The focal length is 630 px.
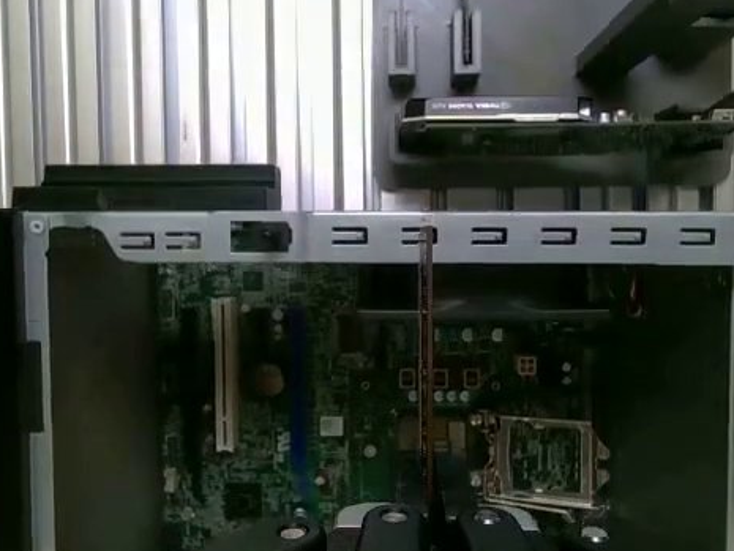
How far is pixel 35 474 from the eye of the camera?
21.5 centimetres

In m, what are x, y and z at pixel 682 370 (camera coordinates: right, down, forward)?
(0.127, 0.038, 0.246)

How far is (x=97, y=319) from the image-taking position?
0.265 metres

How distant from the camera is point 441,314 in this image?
214mm

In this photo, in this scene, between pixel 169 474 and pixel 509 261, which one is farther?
pixel 169 474

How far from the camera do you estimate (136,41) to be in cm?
36.8

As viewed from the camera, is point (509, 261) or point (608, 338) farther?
point (608, 338)

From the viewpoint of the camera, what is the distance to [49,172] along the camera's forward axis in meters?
0.240

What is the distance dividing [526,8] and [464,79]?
5.7 cm

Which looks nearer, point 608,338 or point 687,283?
point 687,283

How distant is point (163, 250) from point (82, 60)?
0.228 m

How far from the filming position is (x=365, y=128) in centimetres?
36.5

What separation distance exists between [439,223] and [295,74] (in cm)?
20.6

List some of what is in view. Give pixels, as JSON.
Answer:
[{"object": "stick", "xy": [423, 352]}]

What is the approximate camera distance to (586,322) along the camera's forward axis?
1.166 feet

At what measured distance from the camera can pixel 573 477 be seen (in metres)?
0.347

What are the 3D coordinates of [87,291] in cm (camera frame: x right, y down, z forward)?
(-11.2, 0.6, 25.3)

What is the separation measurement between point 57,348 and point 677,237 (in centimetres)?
21.3
